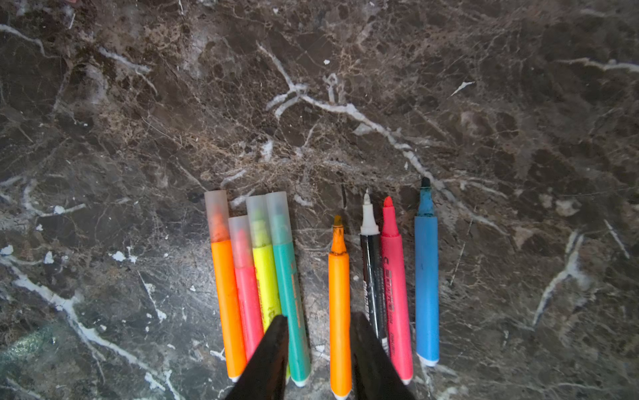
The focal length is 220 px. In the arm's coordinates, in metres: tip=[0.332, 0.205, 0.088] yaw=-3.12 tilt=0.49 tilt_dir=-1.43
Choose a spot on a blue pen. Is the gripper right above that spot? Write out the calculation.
Blue pen: pixel (427, 281)
Spot straight below the gripper: (326, 271)
Gap right in the image ~ 0.071 m
Gap up in the image ~ -0.001 m
Image right, in the arm's axes = (cos(yaw), sin(yaw)) = (cos(-3.12), sin(-3.12)) = (-1.000, -0.022)
Image up, in the arm's axes = (-sin(yaw), cos(yaw)) = (0.022, -1.000)
Move = gap right * image right + gap up * image up = 0.071 * (-1.000, -0.022) + (-0.001) * (0.022, -1.000) = (-0.071, -0.001) m
Goal = tip + move = (0.332, 0.205) + (-0.071, -0.001) = (0.261, 0.204) m
Distance to move = sqrt((-0.071)**2 + (-0.001)**2) = 0.071 m
Lined up (within 0.02 m)? 0.071 >= 0.02, so no
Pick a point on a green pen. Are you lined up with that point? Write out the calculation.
Green pen: pixel (276, 199)
Spot straight below the gripper: (326, 271)
Gap right in the image ~ -0.036 m
Gap up in the image ~ 0.052 m
Image right, in the arm's axes = (cos(yaw), sin(yaw)) = (cos(-3.12), sin(-3.12)) = (-1.000, -0.022)
Image up, in the arm's axes = (-sin(yaw), cos(yaw)) = (0.022, -1.000)
Move = gap right * image right + gap up * image up = -0.036 * (-1.000, -0.022) + 0.052 * (0.022, -1.000) = (0.037, -0.051) m
Goal = tip + move = (0.332, 0.205) + (0.037, -0.051) = (0.369, 0.154) m
Distance to move = sqrt(0.037**2 + (-0.051)**2) = 0.063 m
Lined up (within 0.02 m)? 0.063 >= 0.02, so no
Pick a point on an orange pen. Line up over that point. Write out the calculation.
Orange pen: pixel (216, 203)
Spot straight below the gripper: (326, 271)
Gap right in the image ~ -0.081 m
Gap up in the image ~ 0.049 m
Image right, in the arm's axes = (cos(yaw), sin(yaw)) = (cos(-3.12), sin(-3.12)) = (-1.000, -0.022)
Image up, in the arm's axes = (-sin(yaw), cos(yaw)) = (0.022, -1.000)
Move = gap right * image right + gap up * image up = -0.081 * (-1.000, -0.022) + 0.049 * (0.022, -1.000) = (0.082, -0.047) m
Goal = tip + move = (0.332, 0.205) + (0.082, -0.047) = (0.414, 0.158) m
Distance to move = sqrt(0.082**2 + (-0.047)**2) = 0.095 m
Already lined up (within 0.02 m)? 0.095 >= 0.02, so no
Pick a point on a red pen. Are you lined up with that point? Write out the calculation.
Red pen: pixel (400, 349)
Spot straight below the gripper: (326, 271)
Gap right in the image ~ 0.053 m
Gap up in the image ~ -0.045 m
Image right, in the arm's axes = (cos(yaw), sin(yaw)) = (cos(-3.12), sin(-3.12)) = (-1.000, -0.022)
Image up, in the arm's axes = (-sin(yaw), cos(yaw)) = (0.022, -1.000)
Move = gap right * image right + gap up * image up = 0.053 * (-1.000, -0.022) + (-0.045) * (0.022, -1.000) = (-0.054, 0.044) m
Goal = tip + move = (0.332, 0.205) + (-0.054, 0.044) = (0.278, 0.249) m
Distance to move = sqrt((-0.054)**2 + 0.044**2) = 0.070 m
Lined up (within 0.02 m)? 0.070 >= 0.02, so no
